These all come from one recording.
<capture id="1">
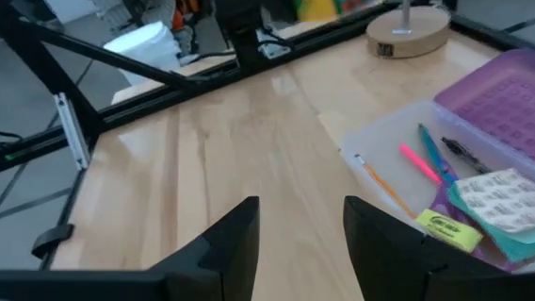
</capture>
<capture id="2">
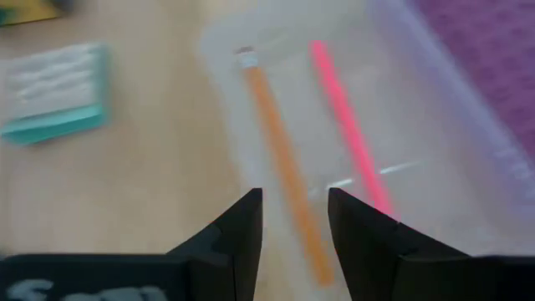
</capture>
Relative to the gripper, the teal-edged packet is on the left.
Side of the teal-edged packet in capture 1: right.
